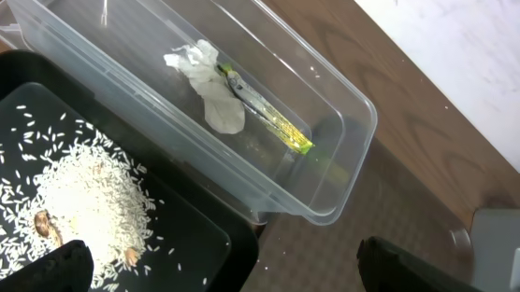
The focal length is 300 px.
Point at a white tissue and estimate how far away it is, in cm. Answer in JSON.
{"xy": [195, 62], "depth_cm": 29.9}
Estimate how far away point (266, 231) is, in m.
0.33
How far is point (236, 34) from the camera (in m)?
0.36
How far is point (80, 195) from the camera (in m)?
0.27
